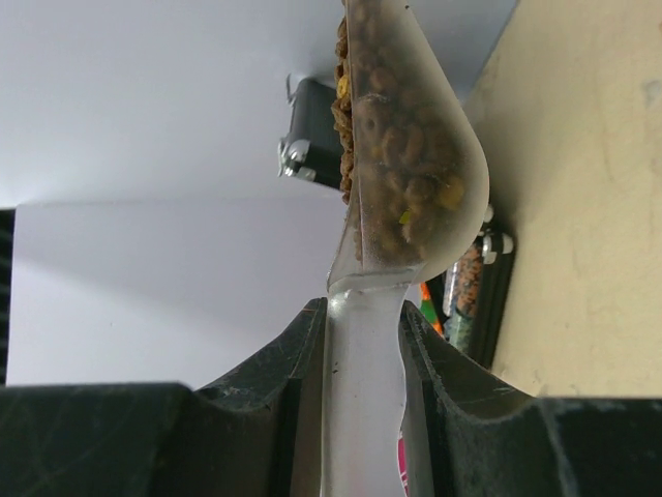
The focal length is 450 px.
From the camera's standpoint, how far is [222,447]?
46 millimetres

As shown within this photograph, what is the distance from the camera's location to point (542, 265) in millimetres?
397

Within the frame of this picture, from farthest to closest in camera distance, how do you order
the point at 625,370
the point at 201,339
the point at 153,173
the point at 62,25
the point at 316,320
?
the point at 201,339 > the point at 153,173 > the point at 62,25 > the point at 625,370 > the point at 316,320

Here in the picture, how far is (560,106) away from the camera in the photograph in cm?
35.5

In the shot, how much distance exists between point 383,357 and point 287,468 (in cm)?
5.3

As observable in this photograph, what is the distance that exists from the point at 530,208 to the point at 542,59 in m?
0.133

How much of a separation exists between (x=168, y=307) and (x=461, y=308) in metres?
0.746

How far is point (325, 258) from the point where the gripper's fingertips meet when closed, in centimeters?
92.0

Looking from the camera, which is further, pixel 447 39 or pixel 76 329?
pixel 76 329

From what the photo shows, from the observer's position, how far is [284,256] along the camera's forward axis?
1.070 m

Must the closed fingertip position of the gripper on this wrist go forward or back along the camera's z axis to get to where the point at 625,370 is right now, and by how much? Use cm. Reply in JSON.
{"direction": "forward", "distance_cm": 13.5}

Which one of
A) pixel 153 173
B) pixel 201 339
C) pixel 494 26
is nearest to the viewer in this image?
pixel 494 26

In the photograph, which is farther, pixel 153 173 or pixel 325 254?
pixel 325 254

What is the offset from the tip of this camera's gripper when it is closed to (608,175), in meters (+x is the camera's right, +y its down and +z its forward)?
(0.182, -0.079, 0.148)

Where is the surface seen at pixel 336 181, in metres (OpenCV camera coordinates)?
(0.006, -0.059, 0.400)

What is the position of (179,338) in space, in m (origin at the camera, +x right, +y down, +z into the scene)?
(-0.337, 0.200, 1.029)

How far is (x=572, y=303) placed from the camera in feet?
1.140

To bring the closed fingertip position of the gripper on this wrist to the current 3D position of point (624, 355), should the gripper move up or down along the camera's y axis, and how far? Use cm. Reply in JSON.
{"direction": "down", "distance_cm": 4.4}

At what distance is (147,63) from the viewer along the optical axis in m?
0.592

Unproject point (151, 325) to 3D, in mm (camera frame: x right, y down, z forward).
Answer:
(-400, 173, 1035)

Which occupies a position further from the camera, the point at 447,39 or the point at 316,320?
the point at 447,39

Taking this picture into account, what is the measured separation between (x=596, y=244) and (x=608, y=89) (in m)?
0.108

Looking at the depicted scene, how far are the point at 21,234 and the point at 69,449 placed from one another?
125.7 centimetres

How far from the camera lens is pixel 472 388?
0.248 feet

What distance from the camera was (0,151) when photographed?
803 millimetres

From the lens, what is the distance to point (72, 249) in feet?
3.519

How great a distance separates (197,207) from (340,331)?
1.032 metres
